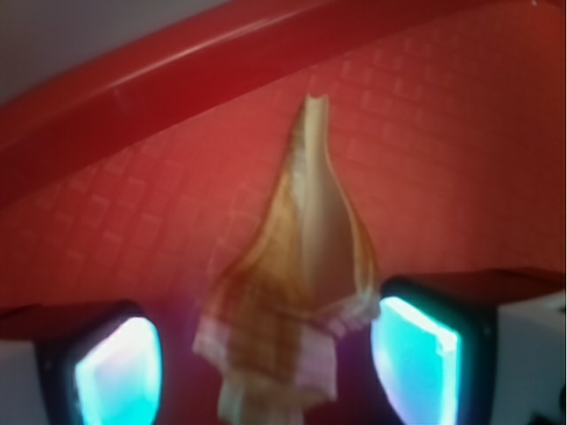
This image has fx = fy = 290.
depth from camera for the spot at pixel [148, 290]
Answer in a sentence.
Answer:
The distance between the lens and the spot at pixel [148, 290] is 8.0 cm.
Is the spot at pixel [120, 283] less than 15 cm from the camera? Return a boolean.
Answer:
true
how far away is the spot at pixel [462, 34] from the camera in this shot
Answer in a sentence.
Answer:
From the viewpoint of this photo, the spot at pixel [462, 34] is 9.5 cm away.
